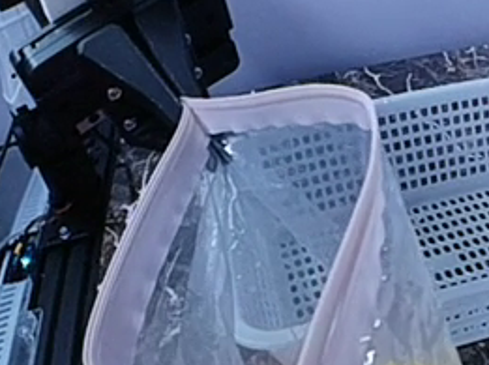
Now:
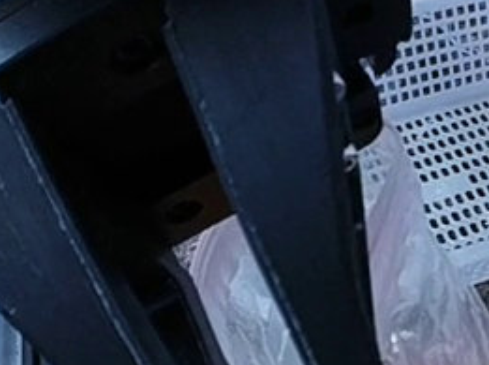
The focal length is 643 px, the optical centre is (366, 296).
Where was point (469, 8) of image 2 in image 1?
[463, 104]
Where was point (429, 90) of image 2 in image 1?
[427, 181]
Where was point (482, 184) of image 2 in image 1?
[471, 262]
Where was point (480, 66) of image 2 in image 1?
[474, 160]
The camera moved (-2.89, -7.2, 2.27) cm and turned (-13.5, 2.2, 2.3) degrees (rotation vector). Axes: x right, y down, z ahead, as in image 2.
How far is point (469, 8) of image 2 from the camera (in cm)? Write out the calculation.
Same point in image 1: (463, 104)
Lens distortion: too large to triangulate
Depth by eye ≈ 51.8 cm
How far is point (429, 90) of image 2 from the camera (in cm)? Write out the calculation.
Same point in image 1: (427, 181)
Lens distortion: too large to triangulate
Depth by eye ≈ 56.0 cm
